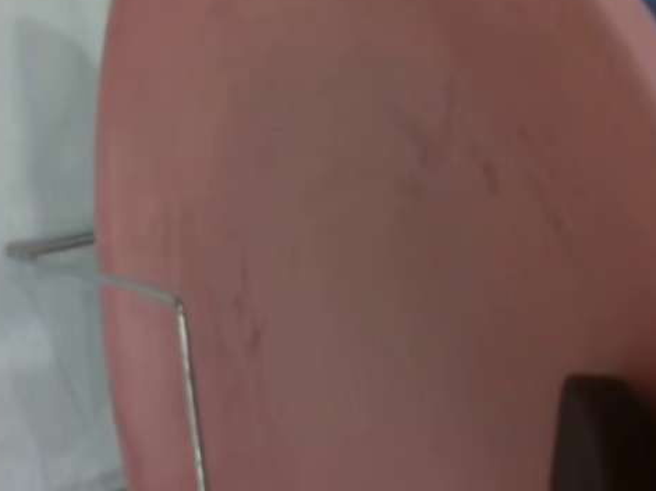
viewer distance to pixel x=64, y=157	27.4cm.
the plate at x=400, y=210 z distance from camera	18.0cm.
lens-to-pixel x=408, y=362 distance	18.5cm.
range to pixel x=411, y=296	18.2cm.
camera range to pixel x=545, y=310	14.8cm.
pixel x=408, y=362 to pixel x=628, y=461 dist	8.6cm.
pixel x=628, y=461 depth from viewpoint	10.1cm.
